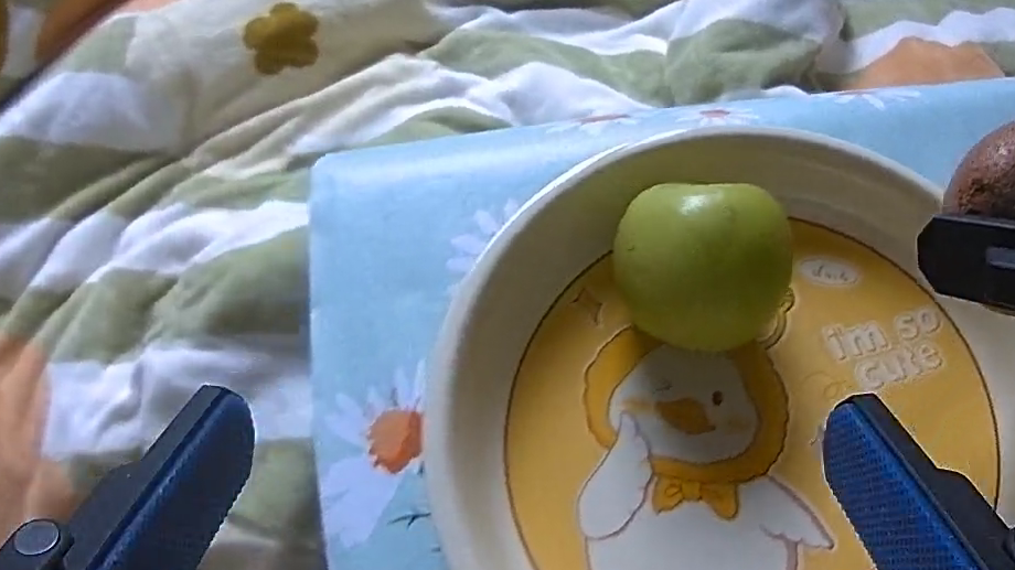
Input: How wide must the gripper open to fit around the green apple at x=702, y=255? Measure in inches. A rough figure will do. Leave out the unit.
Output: 2
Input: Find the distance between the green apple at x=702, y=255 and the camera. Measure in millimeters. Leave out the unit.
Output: 175
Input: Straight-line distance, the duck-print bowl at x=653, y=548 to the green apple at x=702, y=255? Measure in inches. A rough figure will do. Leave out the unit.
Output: 3
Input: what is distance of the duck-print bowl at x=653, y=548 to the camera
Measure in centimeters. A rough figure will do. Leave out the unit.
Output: 17
